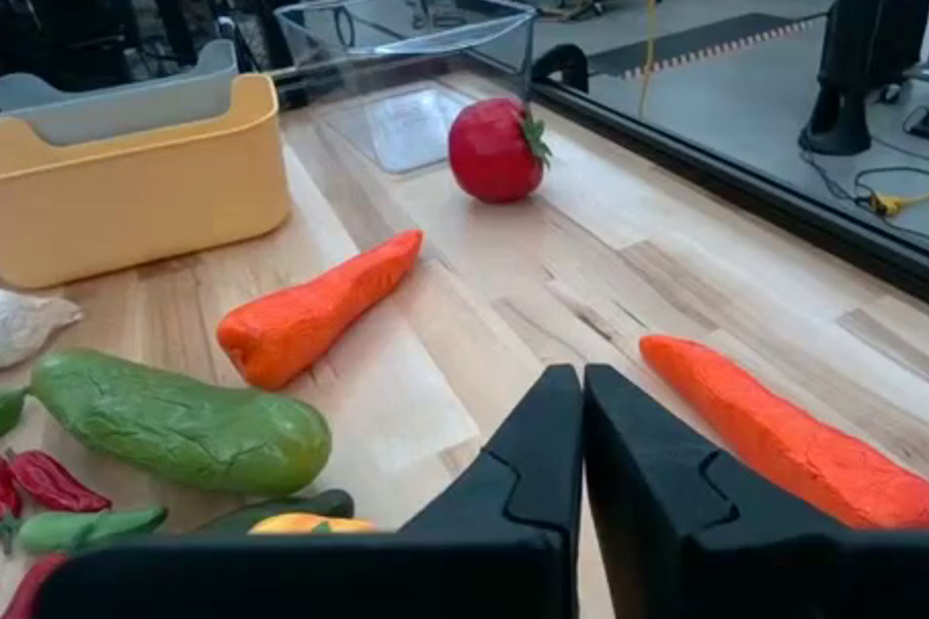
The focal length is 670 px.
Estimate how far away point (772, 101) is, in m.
3.16
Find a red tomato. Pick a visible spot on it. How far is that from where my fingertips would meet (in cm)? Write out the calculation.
Where the fingertips would meet: pixel (585, 396), depth: about 10.9 cm
Red tomato: pixel (497, 146), depth: about 43.2 cm
Ahead = object depth - fingertip depth = 43.2 - 10.9 = 32.3 cm
Right of the fingertips: about -2.6 cm
Down from the fingertips: about -10.7 cm
Distance = sqrt(ahead^2 + right^2 + down^2) = sqrt(32.3^2 + (-2.6)^2 + (-10.7)^2) = 34.1 cm
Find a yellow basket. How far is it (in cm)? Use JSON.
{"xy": [78, 210], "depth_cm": 39.1}
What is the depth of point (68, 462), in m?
0.29
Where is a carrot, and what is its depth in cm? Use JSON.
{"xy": [798, 451], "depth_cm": 22.5}
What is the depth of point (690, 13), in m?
4.77
